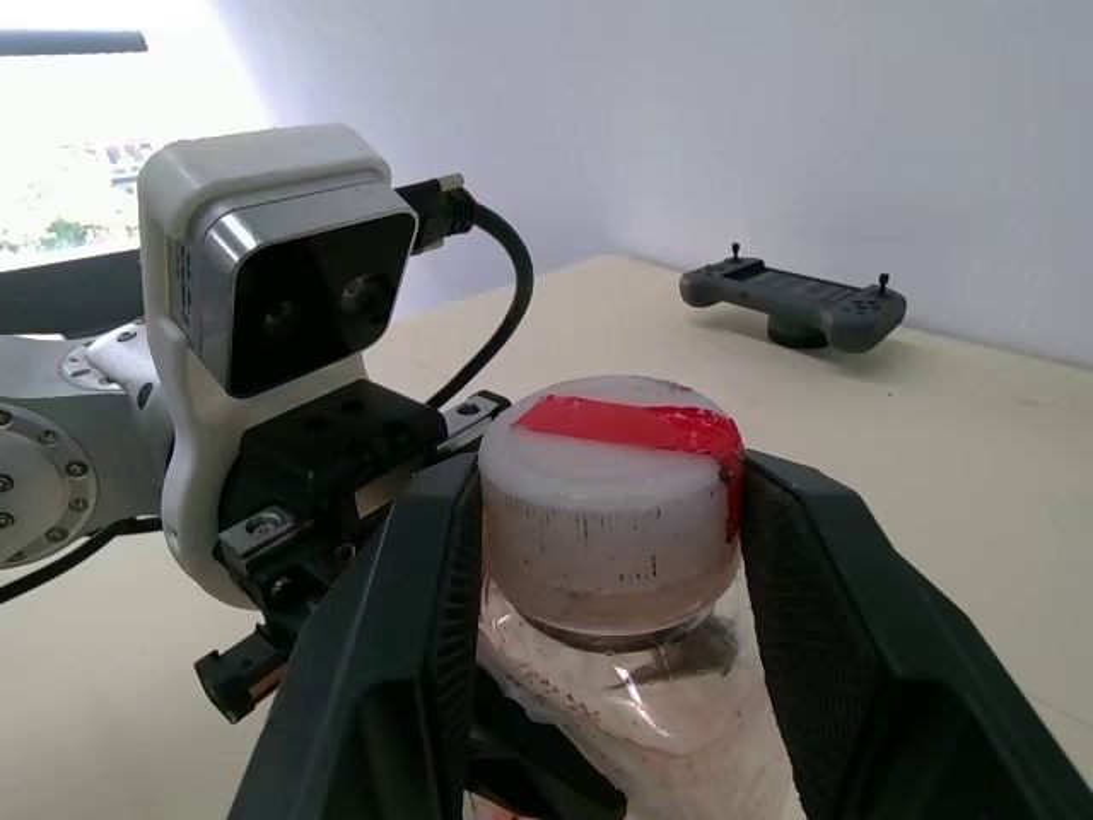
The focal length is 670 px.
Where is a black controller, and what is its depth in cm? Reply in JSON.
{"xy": [813, 311], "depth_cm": 55.8}
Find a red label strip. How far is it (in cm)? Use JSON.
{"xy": [695, 431], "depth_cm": 9.3}
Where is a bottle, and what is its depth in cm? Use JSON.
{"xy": [617, 627], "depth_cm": 9.1}
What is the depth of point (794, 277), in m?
0.627
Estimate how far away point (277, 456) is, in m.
0.151
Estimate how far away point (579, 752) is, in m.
0.115
